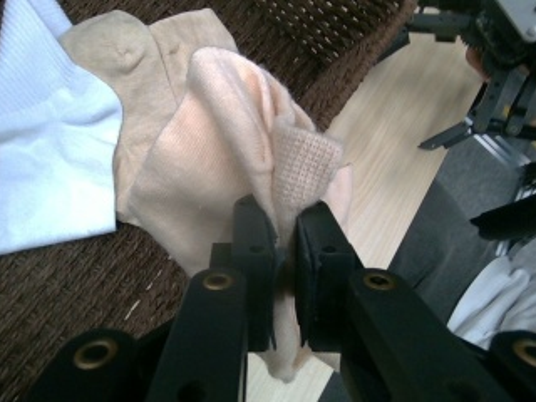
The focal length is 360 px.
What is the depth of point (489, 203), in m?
1.31
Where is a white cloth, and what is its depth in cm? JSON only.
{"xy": [51, 109], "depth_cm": 25.5}
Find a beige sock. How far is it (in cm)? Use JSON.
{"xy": [238, 146], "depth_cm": 10.6}
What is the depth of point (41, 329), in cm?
24.7
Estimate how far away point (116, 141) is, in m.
0.27
